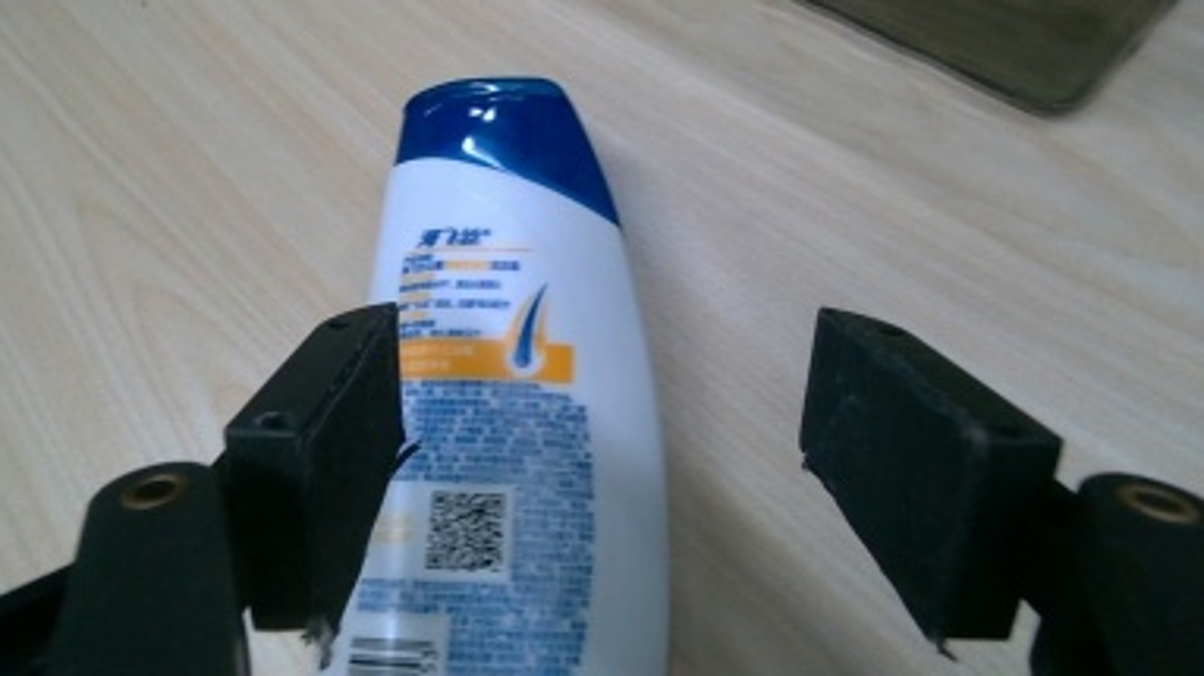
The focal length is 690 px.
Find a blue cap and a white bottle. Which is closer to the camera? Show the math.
Blue cap: pixel (498, 124), depth ≈ 14.5 cm
White bottle: pixel (510, 586), depth ≈ 10.9 cm
Depths: 10.9 < 14.5
Closer: white bottle
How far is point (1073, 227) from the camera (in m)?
0.150
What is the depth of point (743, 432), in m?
0.144
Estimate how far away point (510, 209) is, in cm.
13.5
